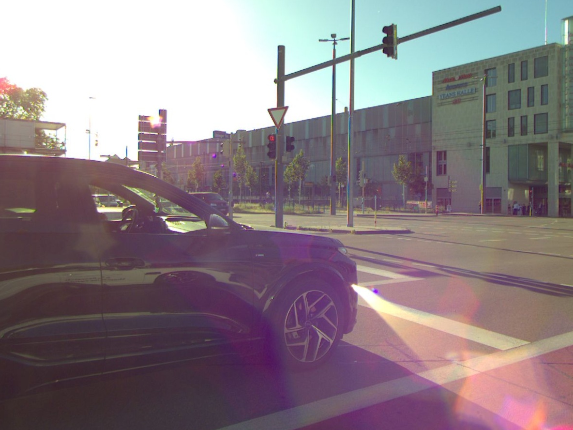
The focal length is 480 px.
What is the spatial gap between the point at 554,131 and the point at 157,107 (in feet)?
170

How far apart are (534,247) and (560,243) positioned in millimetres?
1942

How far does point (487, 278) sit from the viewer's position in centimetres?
834

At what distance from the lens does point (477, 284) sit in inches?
310

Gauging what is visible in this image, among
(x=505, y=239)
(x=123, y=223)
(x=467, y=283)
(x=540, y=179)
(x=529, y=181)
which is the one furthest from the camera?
(x=529, y=181)

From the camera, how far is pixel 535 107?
63.2m

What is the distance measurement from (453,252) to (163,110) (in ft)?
83.9

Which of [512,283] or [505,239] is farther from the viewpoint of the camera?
[505,239]

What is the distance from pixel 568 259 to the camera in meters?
11.1

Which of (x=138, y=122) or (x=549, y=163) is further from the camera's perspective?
(x=549, y=163)

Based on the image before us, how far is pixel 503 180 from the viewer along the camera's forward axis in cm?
6668

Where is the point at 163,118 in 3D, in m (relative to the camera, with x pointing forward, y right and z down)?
(32.52, -8.65, -6.49)

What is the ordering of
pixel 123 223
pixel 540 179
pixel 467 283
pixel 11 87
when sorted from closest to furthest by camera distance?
pixel 123 223 → pixel 467 283 → pixel 11 87 → pixel 540 179

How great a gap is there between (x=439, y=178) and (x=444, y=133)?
662 cm

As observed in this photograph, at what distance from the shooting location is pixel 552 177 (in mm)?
62285

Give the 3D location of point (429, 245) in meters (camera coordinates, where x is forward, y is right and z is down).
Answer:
(13.07, 3.78, 0.76)

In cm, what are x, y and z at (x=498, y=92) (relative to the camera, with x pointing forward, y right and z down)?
(6680, 2898, -1623)

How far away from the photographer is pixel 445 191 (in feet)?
227

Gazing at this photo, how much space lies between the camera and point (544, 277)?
8708 millimetres

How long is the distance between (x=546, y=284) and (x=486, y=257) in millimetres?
2984

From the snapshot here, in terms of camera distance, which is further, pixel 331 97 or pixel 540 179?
pixel 540 179

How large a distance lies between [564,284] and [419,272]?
2267 mm

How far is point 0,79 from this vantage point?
62415 mm
